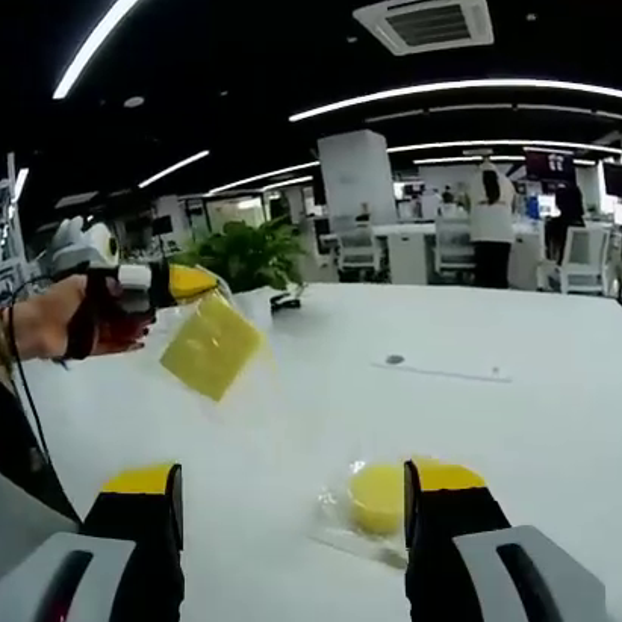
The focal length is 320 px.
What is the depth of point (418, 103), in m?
4.022
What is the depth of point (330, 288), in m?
1.291
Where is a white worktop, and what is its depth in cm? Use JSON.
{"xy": [534, 421], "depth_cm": 36.5}
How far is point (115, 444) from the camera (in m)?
0.492
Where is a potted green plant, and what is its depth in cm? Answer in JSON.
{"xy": [248, 256], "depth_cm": 82.3}
